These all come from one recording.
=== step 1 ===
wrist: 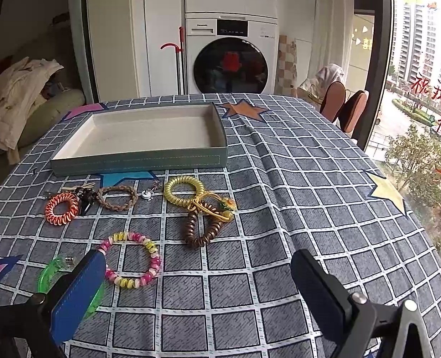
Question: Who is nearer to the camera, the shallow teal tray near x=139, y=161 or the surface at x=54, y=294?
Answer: surface at x=54, y=294

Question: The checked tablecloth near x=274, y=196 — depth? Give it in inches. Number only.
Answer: 11.3

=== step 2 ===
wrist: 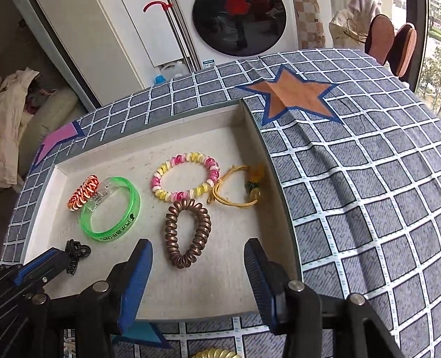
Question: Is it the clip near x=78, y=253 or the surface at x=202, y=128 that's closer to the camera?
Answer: clip near x=78, y=253

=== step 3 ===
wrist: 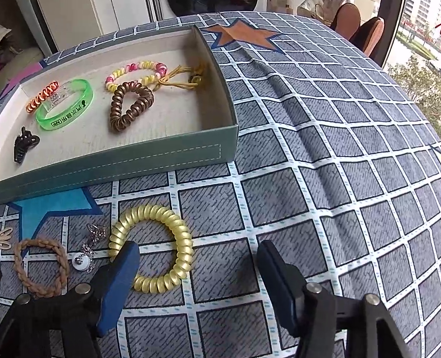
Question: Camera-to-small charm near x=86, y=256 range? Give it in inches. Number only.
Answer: 4.5

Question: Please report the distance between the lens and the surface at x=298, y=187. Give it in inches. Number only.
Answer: 5.6

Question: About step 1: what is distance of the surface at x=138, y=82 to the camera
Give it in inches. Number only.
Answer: 43.4

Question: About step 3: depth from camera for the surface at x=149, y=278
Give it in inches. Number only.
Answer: 4.4

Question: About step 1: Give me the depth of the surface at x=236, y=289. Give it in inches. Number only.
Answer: 7.2

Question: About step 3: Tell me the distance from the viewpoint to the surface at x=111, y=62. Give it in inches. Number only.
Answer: 9.7

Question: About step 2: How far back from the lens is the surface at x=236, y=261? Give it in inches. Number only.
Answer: 6.5

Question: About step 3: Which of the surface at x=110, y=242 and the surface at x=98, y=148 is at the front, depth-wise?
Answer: surface at x=110, y=242

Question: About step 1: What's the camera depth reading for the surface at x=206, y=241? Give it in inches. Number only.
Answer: 8.3

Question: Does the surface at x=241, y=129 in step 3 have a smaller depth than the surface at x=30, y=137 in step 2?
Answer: yes

